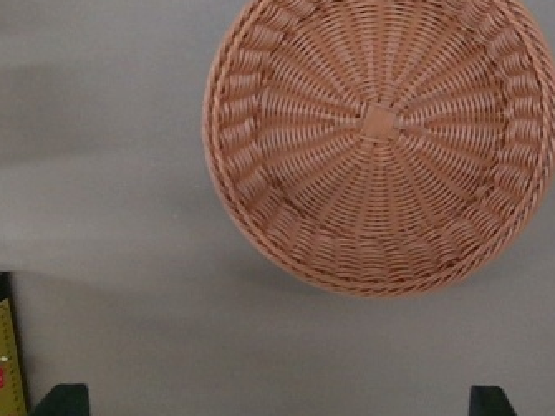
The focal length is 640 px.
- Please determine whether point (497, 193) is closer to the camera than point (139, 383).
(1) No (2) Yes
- (2)
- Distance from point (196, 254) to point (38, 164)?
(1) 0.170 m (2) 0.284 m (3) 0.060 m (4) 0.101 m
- (1)
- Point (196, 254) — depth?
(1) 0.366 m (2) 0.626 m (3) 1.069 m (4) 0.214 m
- (2)
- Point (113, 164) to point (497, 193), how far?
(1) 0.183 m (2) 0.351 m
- (2)
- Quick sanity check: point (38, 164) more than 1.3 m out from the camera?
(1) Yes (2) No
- (2)
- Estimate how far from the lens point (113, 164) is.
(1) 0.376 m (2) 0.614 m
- (2)
